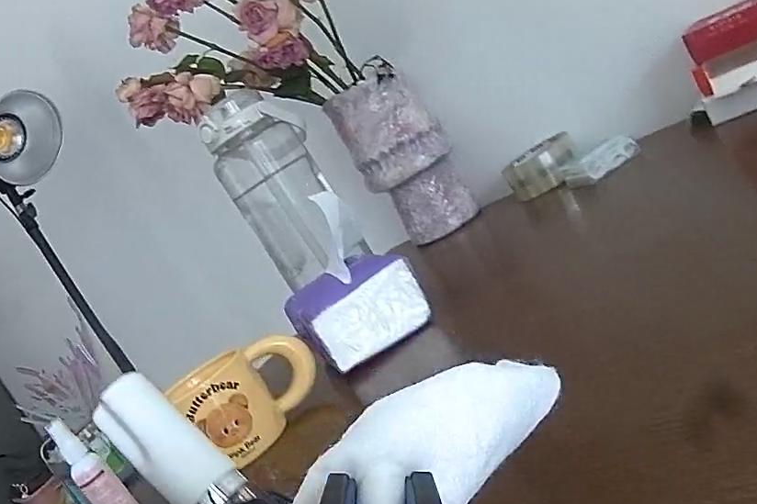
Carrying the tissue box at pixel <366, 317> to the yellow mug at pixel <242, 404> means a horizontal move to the left in the frame.
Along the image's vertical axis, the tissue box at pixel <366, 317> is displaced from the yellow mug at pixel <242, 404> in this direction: up.
